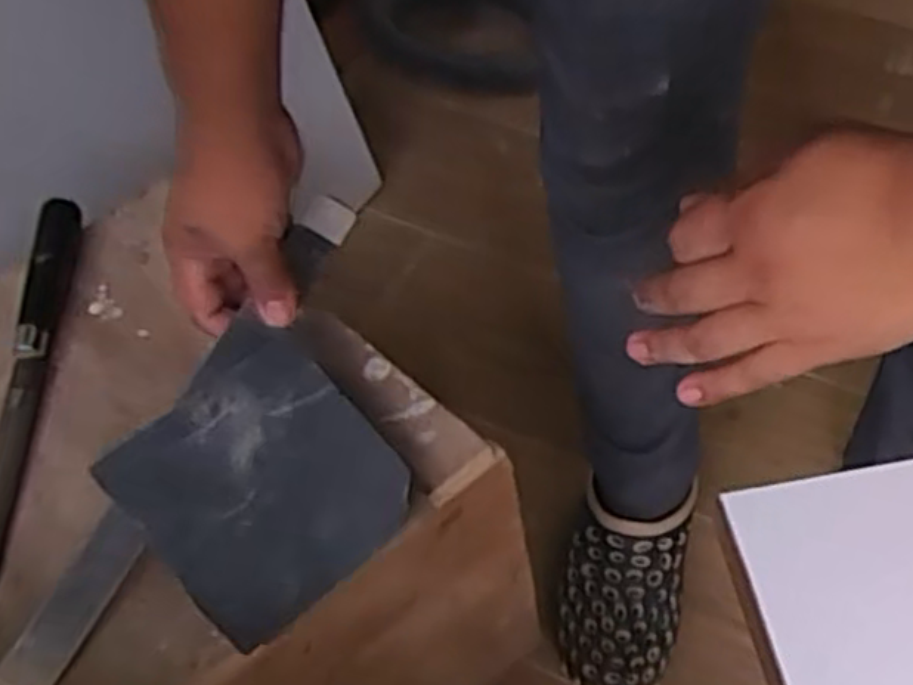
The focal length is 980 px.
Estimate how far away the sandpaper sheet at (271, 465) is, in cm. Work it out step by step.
Edges: (208, 353), (372, 557)
Physical span ≈ 14.8 cm
Span in pixels = sqrt((372 - 208)^2 + (557 - 353)^2) = 262 px
Distance from the camera = focal length * physical span / span in pixels = 980 * 14.8 / 262 = 55.4 cm
